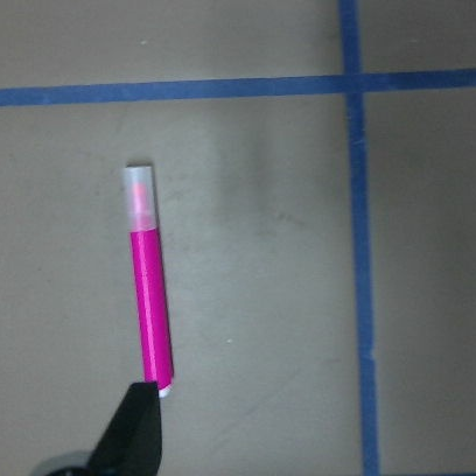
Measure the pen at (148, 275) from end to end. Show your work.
Physical size ≈ 13.2 cm
Edges: (137, 167), (161, 396)
Size in pixels = √((161 − 137)² + (396 − 167)²) = 230 px
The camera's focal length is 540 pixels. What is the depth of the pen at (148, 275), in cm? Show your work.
Distance from the camera = focal length × physical size ÷ size in pixels = 540 × 13.2 ÷ 230 = 31.0 cm
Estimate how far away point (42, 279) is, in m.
0.312
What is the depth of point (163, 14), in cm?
29.2
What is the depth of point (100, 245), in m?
0.309
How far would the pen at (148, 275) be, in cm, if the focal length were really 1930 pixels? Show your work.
Distance from the camera = focal length × physical size ÷ size in pixels = 1930 × 13.2 ÷ 230 = 110.8 cm
